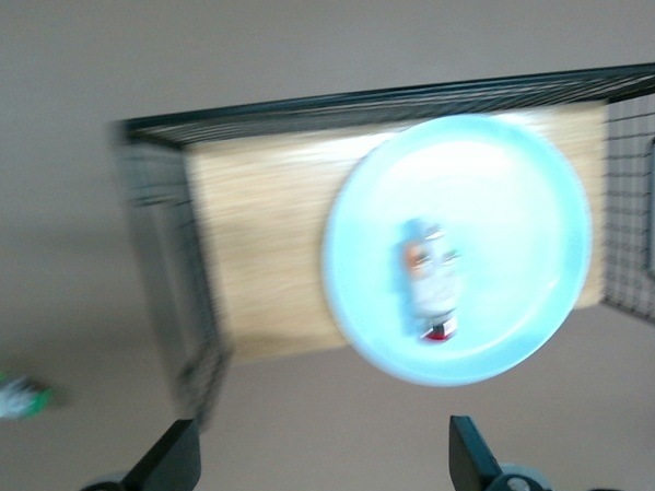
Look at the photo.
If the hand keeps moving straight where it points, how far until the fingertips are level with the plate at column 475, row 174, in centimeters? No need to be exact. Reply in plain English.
Along where the gripper points, the separation between its tips and the plate at column 475, row 174 is 13 centimeters.
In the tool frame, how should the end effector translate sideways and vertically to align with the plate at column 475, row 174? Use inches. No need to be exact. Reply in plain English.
The alignment correction needed for the plate at column 475, row 174 in the gripper's own frame is 4 inches right and 4 inches up.
